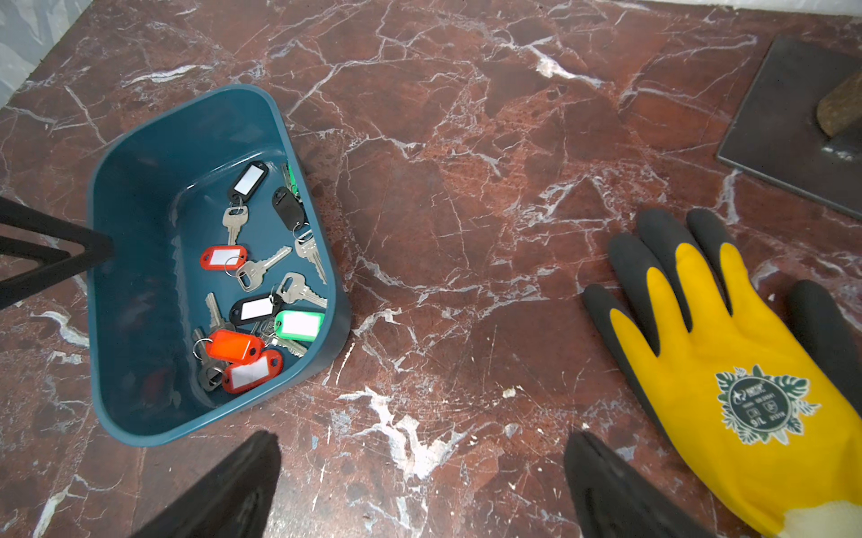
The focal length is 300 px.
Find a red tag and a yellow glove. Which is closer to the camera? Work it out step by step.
Red tag: pixel (244, 376), depth ≈ 24.1 cm
Yellow glove: pixel (752, 413), depth ≈ 17.4 cm
Comparison: 17.4 < 24.1
Answer: yellow glove
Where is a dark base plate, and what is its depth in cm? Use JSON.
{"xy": [773, 142], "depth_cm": 24.7}
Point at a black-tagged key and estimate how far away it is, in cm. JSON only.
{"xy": [288, 208], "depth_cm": 28.5}
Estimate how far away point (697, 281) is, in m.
0.19
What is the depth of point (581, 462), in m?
0.09
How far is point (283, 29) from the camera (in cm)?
37.7
